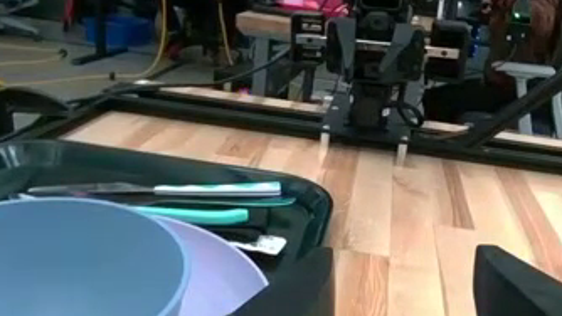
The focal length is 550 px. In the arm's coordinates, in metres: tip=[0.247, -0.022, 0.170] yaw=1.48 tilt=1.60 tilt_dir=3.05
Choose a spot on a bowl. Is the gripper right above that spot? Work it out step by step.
Bowl: pixel (17, 286)
Spot straight below the gripper: below the image
Error right in the image ≈ -0.190 m
Error up in the image ≈ 0.177 m
Image right, in the arm's axes = (cos(yaw), sin(yaw)) = (cos(1.48), sin(1.48)) = (0.091, 0.996)
Image up, in the arm's axes = (-sin(yaw), cos(yaw)) = (-0.996, 0.091)
Move = error right × image right + error up × image up = -0.190 × (0.091, 0.996) + 0.177 × (-0.996, 0.091) = (-0.194, -0.173) m
New position = tip + move = (0.247, -0.022) + (-0.194, -0.173) = (0.053, -0.195) m
Distance to move = √((-0.194)² + (-0.173)²) = 0.260 m
Lined up (within 0.02 m)? 0.260 ≥ 0.02, so no
